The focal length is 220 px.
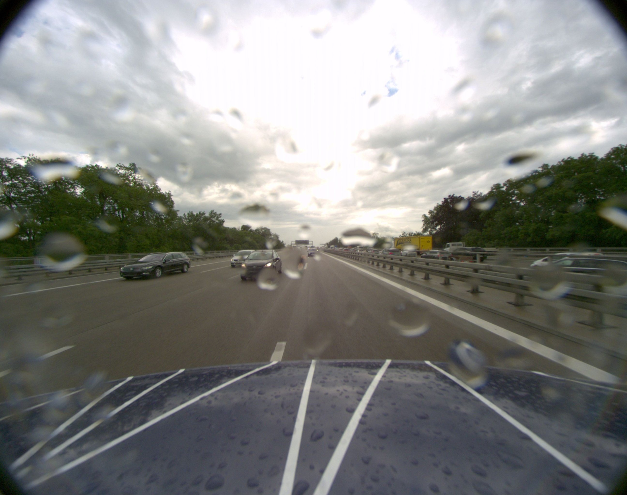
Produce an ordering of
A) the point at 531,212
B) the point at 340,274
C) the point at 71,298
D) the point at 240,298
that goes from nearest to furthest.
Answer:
the point at 240,298 < the point at 71,298 < the point at 340,274 < the point at 531,212

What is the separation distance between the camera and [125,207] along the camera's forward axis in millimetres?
30339

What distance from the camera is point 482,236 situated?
4767cm

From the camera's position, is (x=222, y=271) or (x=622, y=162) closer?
(x=222, y=271)

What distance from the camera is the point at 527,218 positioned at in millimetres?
36530

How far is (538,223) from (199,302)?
1997 inches

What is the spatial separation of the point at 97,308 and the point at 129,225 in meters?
34.1

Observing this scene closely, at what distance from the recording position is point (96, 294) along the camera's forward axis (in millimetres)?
8780

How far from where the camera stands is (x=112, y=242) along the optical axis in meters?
26.8

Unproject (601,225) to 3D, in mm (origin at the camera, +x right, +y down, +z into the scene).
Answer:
(44661, -3803, 34293)

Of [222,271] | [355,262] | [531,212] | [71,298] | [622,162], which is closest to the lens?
[71,298]

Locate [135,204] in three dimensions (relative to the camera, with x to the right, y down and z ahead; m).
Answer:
(-25.42, -6.46, 31.18)

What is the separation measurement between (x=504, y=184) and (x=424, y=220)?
32.0m

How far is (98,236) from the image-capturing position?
22.7 metres

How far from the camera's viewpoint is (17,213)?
32.8m

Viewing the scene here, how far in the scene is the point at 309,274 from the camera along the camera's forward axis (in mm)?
13553

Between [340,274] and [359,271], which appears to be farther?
[359,271]

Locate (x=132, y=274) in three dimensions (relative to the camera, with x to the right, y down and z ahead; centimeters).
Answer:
(-1000, 136, 1206)

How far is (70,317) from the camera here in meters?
5.80

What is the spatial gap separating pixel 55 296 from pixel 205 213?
43617 millimetres

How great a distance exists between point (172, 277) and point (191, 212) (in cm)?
3969

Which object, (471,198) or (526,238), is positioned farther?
(471,198)

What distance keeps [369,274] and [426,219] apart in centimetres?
7615
